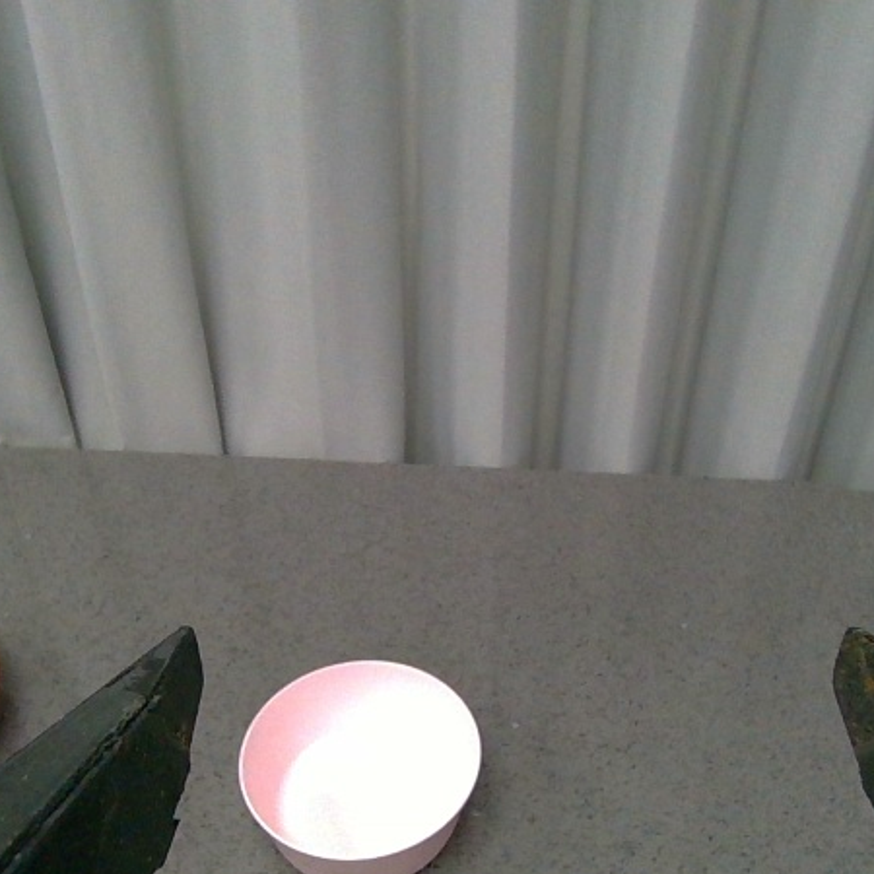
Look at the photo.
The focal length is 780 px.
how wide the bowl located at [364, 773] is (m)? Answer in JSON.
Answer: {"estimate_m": 0.120}
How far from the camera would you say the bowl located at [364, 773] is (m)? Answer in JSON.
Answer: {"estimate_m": 0.428}
